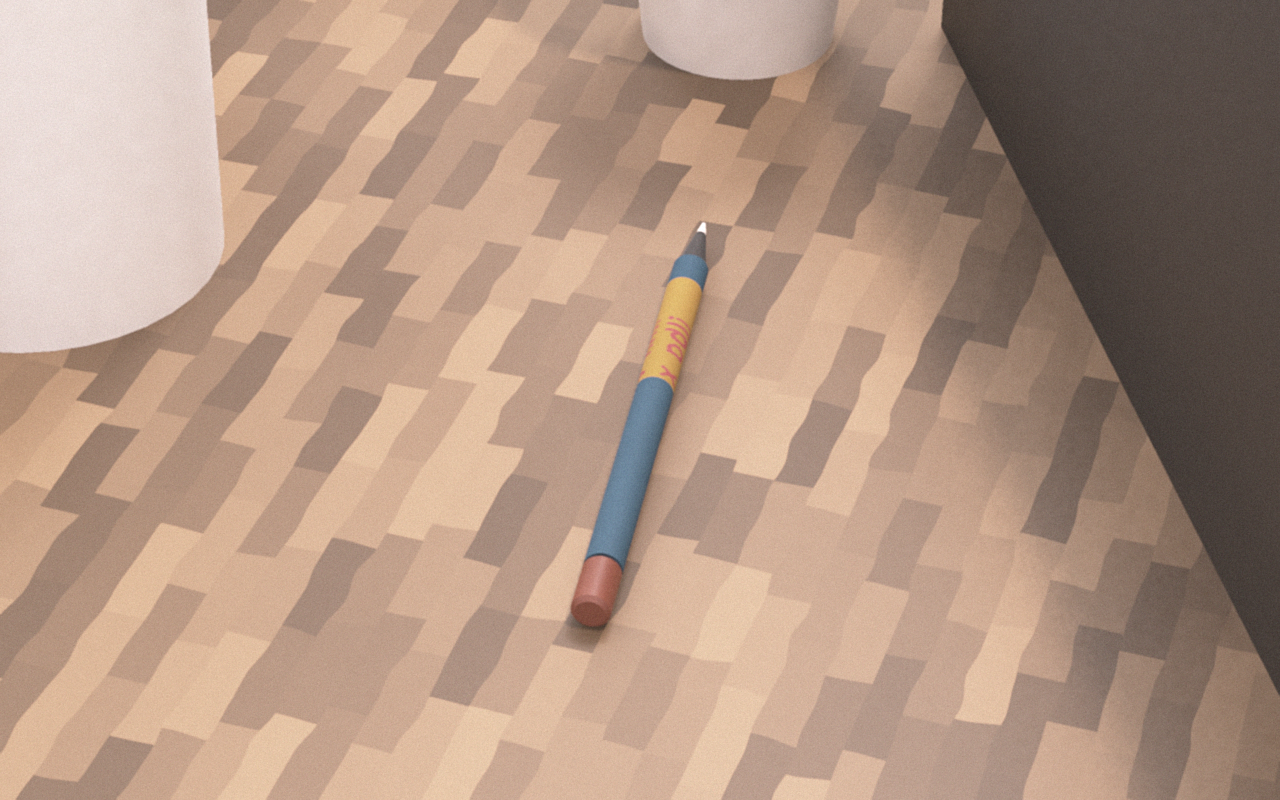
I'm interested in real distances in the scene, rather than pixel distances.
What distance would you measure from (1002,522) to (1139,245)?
0.07m

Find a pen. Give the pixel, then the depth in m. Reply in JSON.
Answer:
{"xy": [641, 438], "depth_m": 0.712}

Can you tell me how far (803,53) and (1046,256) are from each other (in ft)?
0.33

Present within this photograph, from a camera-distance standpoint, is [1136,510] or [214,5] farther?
[214,5]

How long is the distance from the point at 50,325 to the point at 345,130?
112mm

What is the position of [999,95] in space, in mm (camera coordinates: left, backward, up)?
(-89, -821, 75)

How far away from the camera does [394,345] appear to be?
753 millimetres

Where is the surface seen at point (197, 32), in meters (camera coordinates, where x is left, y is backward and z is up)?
(0.098, -0.739, 0.082)

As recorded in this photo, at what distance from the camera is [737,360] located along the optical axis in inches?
29.51

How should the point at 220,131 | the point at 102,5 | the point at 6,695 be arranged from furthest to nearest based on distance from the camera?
the point at 220,131 > the point at 102,5 > the point at 6,695

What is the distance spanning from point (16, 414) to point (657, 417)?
0.14 metres

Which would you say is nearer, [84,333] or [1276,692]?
[1276,692]

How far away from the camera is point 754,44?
84.1 centimetres

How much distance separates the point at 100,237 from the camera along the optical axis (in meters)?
0.74

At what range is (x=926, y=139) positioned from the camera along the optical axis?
82.6cm

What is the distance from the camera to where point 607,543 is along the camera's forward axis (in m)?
0.68

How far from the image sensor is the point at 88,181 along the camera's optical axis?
728 millimetres

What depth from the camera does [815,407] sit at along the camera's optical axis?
0.73m
